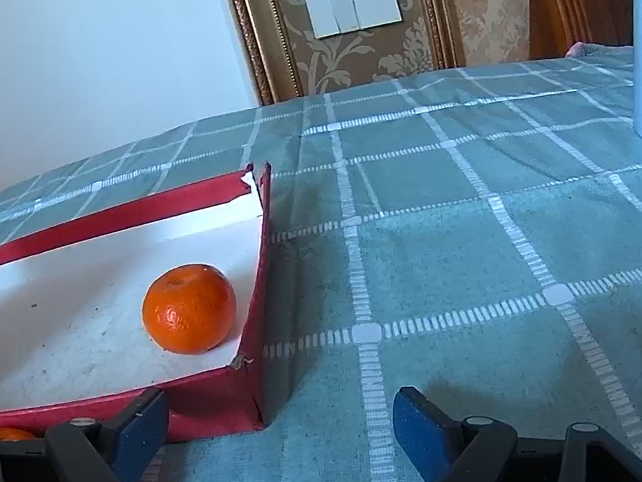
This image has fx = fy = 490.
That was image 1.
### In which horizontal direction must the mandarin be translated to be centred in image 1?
right

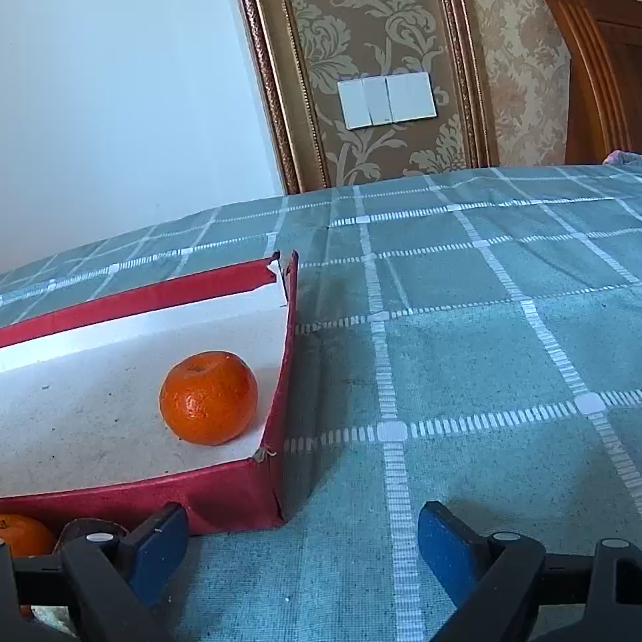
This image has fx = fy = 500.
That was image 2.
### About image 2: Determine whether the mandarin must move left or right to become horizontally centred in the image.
right

